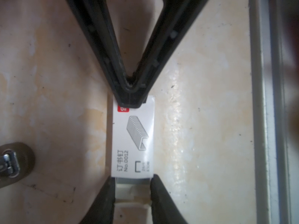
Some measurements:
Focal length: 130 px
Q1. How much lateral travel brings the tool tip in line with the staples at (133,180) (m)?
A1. right by 0.001 meters

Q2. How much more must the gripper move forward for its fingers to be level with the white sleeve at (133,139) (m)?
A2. 0.009 meters

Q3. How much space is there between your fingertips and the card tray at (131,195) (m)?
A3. 0.008 meters

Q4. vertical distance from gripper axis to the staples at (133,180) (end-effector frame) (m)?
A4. up by 0.006 meters

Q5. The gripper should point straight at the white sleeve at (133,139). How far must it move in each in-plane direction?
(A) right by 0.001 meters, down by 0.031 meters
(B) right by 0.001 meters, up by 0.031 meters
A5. (B) right by 0.001 meters, up by 0.031 meters

